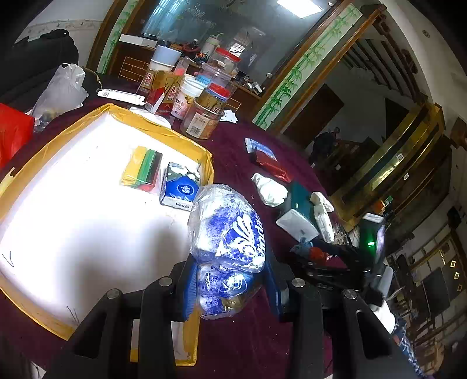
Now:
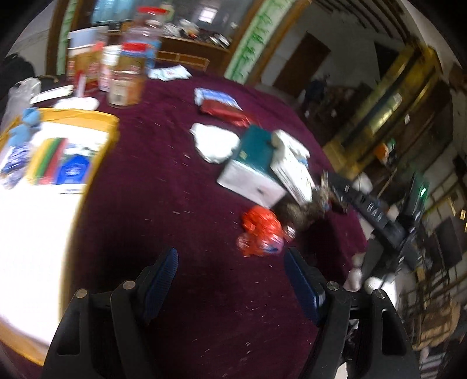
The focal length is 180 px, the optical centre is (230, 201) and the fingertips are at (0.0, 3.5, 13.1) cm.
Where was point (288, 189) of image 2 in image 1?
[321, 232]
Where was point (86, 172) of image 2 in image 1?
[196, 194]
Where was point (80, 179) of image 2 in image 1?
[192, 199]
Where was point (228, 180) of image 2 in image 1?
[284, 221]
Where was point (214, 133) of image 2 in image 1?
[273, 184]
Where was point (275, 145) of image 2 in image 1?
[312, 200]
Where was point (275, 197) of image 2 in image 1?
[310, 237]
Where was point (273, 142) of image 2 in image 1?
[311, 198]
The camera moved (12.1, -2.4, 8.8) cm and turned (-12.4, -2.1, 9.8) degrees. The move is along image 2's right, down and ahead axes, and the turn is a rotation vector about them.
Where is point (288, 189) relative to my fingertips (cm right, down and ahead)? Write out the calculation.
Match in image 1: (321, 232)
Lens distortion: too large to triangulate
Depth by eye: about 24.3 cm
Right of the camera: about 8.1 cm
Down from the camera: about -1.6 cm
Offset = (right, down, depth) - fingertips = (8.1, -1.6, 24.3) - (0.0, 3.5, 13.1) = (8.1, -5.1, 11.2) cm
Between the fingers? no
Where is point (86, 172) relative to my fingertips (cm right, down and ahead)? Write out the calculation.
Match in image 1: (196, 194)
Lens distortion: too large to triangulate
Depth by eye: about 16.0 cm
Right of the camera: about -17.1 cm
Down from the camera: about -3.4 cm
Offset = (right, down, depth) - fingertips = (-17.1, -3.4, 16.0) - (0.0, 3.5, 13.1) = (-17.1, -6.9, 2.9) cm
Between the fingers? no
